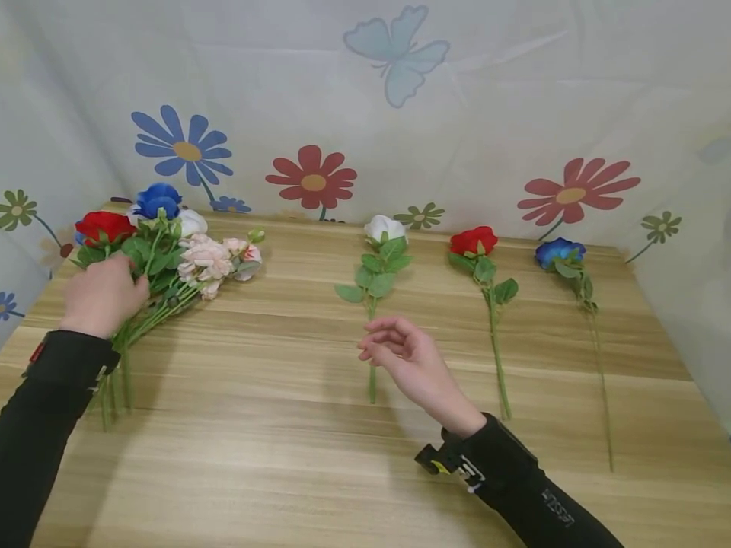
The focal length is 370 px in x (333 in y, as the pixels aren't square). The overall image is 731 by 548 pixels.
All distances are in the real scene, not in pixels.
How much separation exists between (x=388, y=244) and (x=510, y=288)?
0.719ft

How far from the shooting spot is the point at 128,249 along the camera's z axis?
53.9 centimetres

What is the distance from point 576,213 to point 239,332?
60.7 cm

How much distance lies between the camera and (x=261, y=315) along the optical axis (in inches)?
22.42

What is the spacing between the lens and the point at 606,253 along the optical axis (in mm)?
747

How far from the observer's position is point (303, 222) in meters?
0.72

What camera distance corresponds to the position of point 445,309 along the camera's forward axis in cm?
62.8

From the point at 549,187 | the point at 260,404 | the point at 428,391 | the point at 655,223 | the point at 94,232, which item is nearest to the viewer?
the point at 428,391

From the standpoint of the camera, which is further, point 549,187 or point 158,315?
point 549,187

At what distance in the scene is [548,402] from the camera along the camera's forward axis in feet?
1.75

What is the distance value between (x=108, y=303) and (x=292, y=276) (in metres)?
0.29

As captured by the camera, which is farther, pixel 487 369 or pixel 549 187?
pixel 549 187

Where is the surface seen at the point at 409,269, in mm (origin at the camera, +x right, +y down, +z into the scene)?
(78, -9, 673)

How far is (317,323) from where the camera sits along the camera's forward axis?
0.58m

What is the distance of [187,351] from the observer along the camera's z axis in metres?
0.51

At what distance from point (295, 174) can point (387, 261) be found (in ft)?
0.73

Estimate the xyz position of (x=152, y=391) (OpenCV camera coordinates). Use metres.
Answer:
(-0.281, 0.174, 0.472)

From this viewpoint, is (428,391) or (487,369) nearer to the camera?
(428,391)

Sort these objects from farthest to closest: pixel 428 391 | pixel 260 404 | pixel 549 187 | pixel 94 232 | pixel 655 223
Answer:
pixel 655 223 > pixel 549 187 > pixel 94 232 > pixel 260 404 > pixel 428 391

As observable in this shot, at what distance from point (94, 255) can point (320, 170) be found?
38.6 centimetres

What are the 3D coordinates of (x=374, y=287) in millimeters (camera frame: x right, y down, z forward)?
(13, 24, 619)

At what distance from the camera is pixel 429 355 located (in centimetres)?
39.5

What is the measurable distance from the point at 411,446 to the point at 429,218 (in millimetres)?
431
